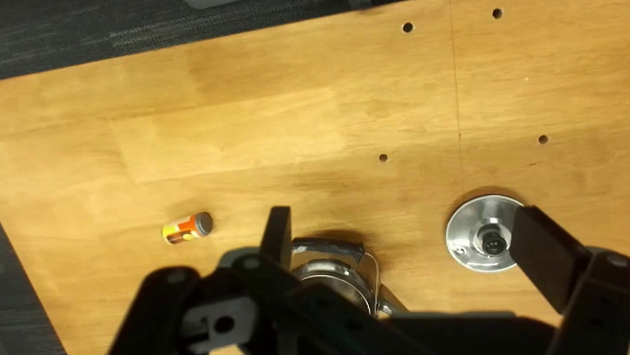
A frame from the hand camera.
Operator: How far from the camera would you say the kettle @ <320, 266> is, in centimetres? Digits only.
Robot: 43.7
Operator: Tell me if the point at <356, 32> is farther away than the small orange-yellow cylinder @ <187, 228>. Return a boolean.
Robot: False
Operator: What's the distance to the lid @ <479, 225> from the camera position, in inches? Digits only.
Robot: 17.5
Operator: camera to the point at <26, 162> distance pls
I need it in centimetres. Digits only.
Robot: 54.0
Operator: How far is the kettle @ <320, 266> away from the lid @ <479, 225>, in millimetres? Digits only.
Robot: 179
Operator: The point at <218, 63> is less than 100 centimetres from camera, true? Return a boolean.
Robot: True
